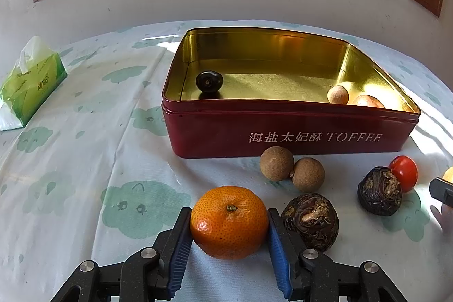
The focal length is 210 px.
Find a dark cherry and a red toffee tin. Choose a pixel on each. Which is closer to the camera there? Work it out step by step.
Dark cherry: pixel (209, 81), depth: about 20.2 cm
Red toffee tin: pixel (290, 135), depth: about 14.6 cm
Comparison: 14.6 < 20.2
Closer to the camera: red toffee tin
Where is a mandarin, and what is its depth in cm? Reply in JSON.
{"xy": [229, 221], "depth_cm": 9.5}
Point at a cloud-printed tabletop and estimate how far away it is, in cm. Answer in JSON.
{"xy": [66, 166], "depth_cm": 15.1}
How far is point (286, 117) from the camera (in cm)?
13.4
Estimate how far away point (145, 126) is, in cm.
18.2
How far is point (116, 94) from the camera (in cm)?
22.2
